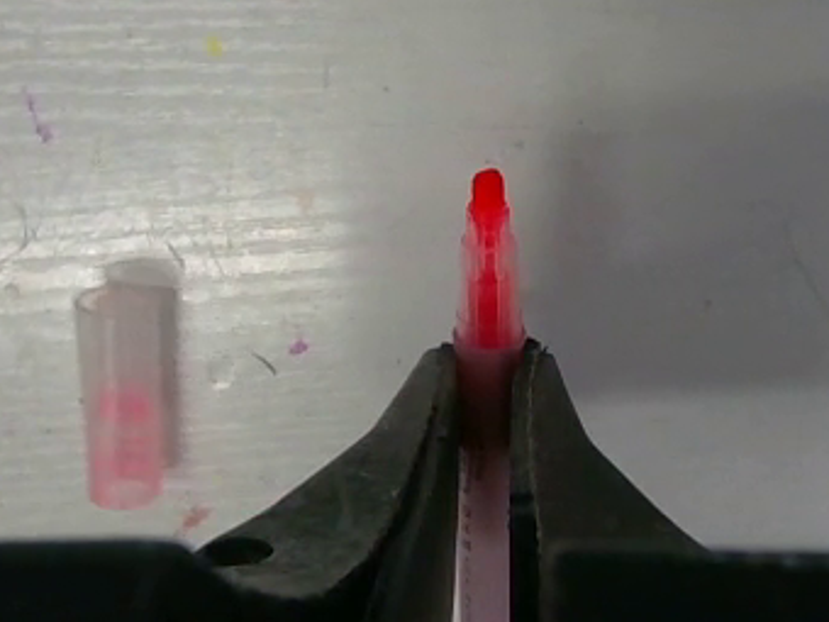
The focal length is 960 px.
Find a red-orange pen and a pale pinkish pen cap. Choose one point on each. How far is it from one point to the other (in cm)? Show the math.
Red-orange pen: at (488, 276), depth ≈ 13.7 cm
Pale pinkish pen cap: at (125, 391), depth ≈ 17.2 cm
Offset across the image ≈ 7.0 cm
Depth offset = 17.2 − 13.7 = 3.5 cm
Total distance = √(offset across the image² + depth offset²) = √(7.0² + 3.5²) = 7.8 cm
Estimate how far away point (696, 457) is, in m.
0.183
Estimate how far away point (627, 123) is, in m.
0.160
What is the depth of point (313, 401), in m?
0.174
